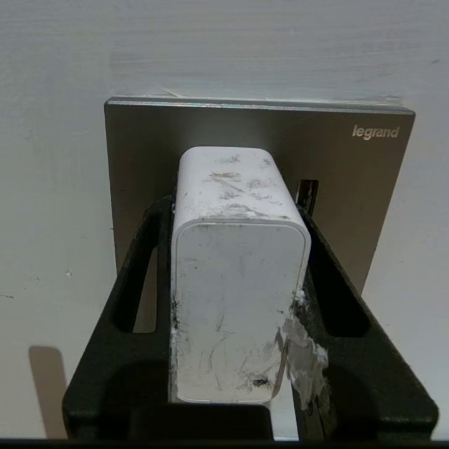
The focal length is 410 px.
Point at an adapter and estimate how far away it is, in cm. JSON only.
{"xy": [238, 274], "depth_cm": 9.1}
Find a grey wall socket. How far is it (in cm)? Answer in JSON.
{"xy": [350, 162], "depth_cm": 12.2}
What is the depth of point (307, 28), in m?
0.115
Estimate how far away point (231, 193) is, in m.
0.096
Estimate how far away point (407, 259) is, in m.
0.149
